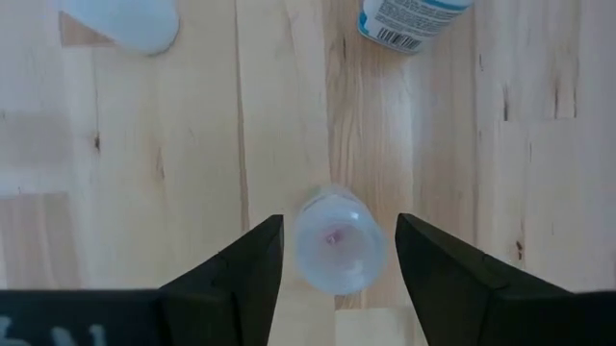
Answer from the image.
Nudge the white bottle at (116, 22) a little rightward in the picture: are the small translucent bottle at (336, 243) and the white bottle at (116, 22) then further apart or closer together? Closer together
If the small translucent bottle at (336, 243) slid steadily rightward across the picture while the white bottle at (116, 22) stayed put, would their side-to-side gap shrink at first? No
